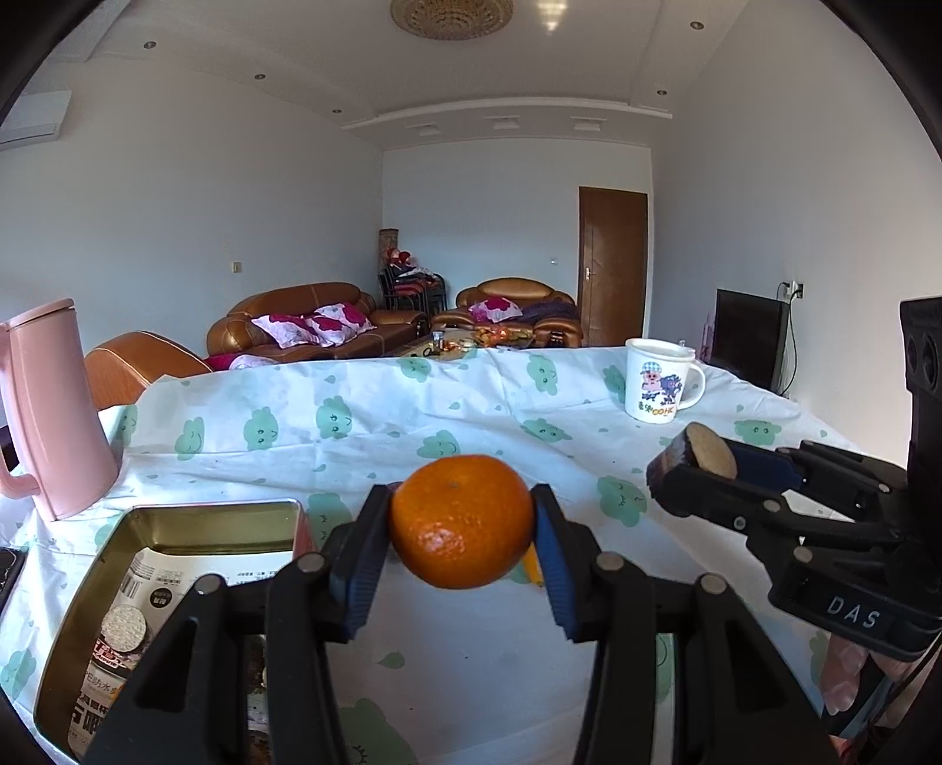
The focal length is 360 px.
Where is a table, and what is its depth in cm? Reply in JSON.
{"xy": [471, 642], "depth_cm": 16.2}
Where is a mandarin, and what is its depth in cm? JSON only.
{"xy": [461, 521], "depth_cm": 9.5}
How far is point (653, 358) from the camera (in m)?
0.398
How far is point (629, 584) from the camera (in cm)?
6.7
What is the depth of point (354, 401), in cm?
42.5
